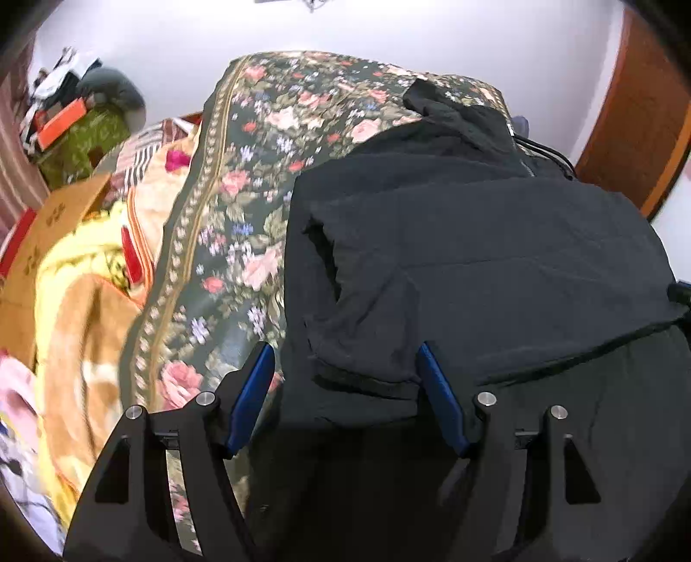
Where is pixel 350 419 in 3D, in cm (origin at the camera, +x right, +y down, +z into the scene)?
(0.3, 8.8, 15.0)

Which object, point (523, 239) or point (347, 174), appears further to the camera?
point (347, 174)

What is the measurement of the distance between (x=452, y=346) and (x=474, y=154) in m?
0.201

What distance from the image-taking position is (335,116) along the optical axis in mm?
338

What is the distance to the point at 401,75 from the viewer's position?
479 millimetres

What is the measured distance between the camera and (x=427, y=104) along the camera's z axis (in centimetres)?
29.8

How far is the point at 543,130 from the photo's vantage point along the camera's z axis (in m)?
1.248

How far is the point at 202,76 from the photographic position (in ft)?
2.879

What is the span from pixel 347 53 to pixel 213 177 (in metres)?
1.127

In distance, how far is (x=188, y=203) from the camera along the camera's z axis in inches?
11.76

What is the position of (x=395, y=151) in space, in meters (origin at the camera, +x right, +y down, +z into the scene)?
(0.049, -0.125, 0.235)

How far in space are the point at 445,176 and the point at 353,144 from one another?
0.125m

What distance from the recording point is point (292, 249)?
20.1 cm

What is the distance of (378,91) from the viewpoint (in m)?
0.460

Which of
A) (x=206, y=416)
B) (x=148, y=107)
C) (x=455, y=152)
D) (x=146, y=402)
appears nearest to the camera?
(x=206, y=416)

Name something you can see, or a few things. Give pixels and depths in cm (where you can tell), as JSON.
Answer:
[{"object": "folded sleeve cuff", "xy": [362, 377]}, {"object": "hoodie", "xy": [496, 259], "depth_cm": 16.4}, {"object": "cardboard box", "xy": [47, 224]}]

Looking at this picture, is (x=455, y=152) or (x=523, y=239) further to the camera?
(x=455, y=152)

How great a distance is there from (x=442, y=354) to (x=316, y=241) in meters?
0.131
